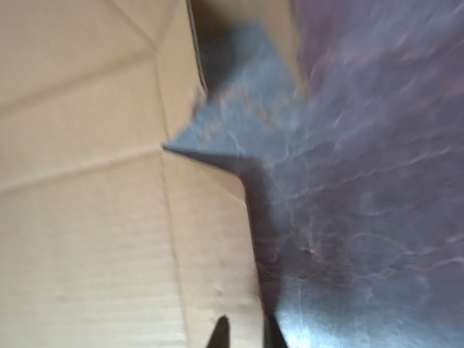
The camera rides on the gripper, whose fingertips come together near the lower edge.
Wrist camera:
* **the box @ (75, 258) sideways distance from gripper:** Left 0.11 meters
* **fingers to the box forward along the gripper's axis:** 0.06 meters
